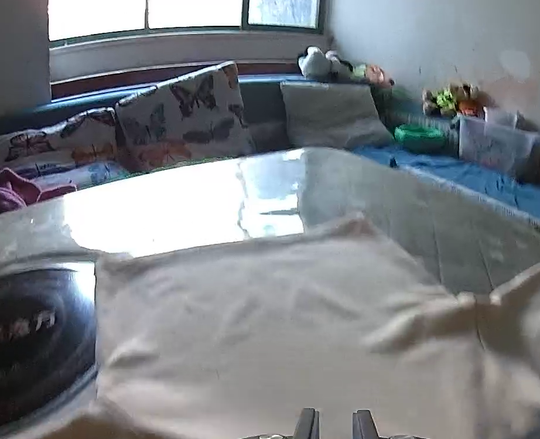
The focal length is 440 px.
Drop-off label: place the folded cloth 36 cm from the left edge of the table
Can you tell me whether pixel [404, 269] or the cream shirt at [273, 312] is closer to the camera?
The cream shirt at [273, 312]

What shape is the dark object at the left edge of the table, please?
Rounded

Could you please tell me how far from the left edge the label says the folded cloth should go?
The label says it should go 36 cm from the left edge.

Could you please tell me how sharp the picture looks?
The picture looks rather soft and slightly blurry.

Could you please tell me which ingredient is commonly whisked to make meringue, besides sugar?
Egg whites

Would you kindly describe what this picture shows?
A beige piece of cloth lies on a shiny table in a room, with patterned cushions, a window and some soft toys in the background.

